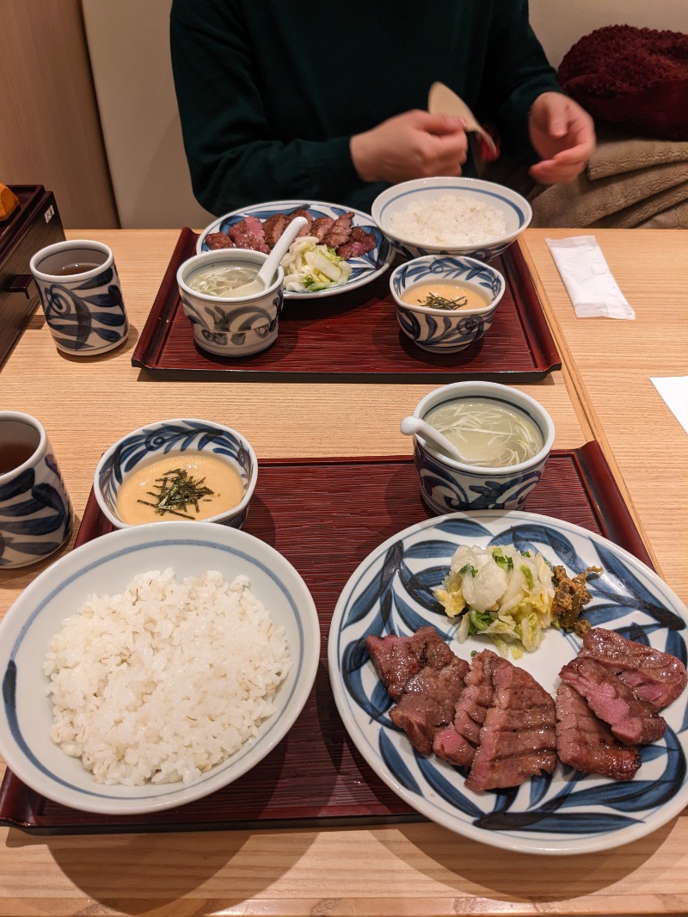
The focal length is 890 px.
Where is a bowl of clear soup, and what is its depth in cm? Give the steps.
Pixel: (481, 447)
Edge pixels: (420, 491), (539, 403)
Size in the image = sqrt((539 - 420)^2 + (491 - 403)^2) = 148 px
Actual size: about 10.5 cm
Distance = focal length * actual size / size in the image = 890 * 10.5 / 148 = 63.1 cm
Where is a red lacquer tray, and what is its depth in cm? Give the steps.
Pixel: (352, 338)
Edge pixels: (138, 338), (549, 335)
Size in the image = sqrt((549 - 138)^2 + (338 - 335)^2) = 411 px
Actual size: about 36.4 cm
Distance = focal length * actual size / size in the image = 890 * 36.4 / 411 = 78.8 cm
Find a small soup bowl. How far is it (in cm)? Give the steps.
Pixel: (176, 449)
Edge pixels: (95, 468), (255, 458)
Size in the image = sqrt((255 - 95)^2 + (468 - 458)^2) = 160 px
Actual size: about 11.3 cm
Distance = focal length * actual size / size in the image = 890 * 11.3 / 160 = 62.9 cm
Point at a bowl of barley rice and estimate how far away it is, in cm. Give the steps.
Pixel: (451, 217)
Edge pixels: (372, 214), (531, 218)
Size in the image = sqrt((531 - 372)^2 + (218 - 214)^2) = 159 px
Actual size: about 15.7 cm
Distance = focal length * actual size / size in the image = 890 * 15.7 / 159 = 87.9 cm
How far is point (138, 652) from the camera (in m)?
0.528
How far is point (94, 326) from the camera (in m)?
0.759
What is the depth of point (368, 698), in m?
0.524
